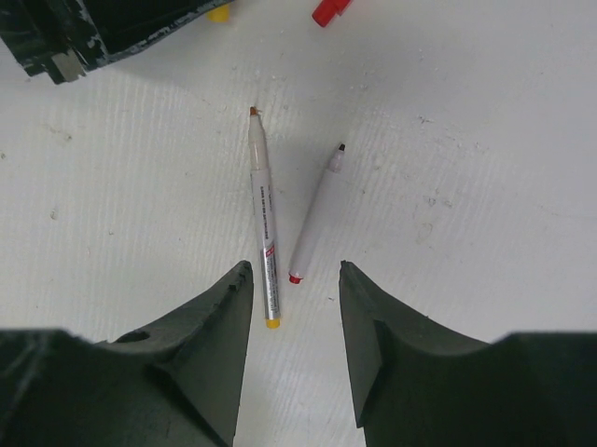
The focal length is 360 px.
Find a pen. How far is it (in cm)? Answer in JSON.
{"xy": [259, 163], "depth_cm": 20.5}
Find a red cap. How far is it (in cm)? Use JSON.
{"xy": [322, 19], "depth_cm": 17.8}
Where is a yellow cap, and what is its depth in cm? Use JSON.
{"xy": [220, 14], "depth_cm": 17.6}
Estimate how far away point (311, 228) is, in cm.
21.6
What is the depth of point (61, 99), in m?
0.200
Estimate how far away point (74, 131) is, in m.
0.205
